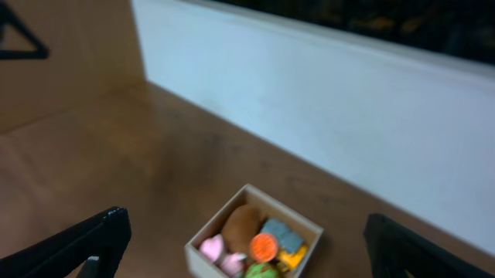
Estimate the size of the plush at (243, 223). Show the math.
Actual span ≈ 9.9 cm
Opposite edges: (230, 251), (251, 207)
Span in pixels = √((251 - 230)² + (251 - 207)²) = 49 px
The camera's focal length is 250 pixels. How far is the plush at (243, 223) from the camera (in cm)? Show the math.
Distance = focal length · actual span / span in pixels = 250 · 9.9 / 49 = 50.5 cm
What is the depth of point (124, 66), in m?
1.048
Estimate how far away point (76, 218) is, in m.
0.590
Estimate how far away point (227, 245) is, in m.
0.497
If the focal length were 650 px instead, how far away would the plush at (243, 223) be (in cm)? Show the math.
Distance = focal length · actual span / span in pixels = 650 · 9.9 / 49 = 131.3 cm
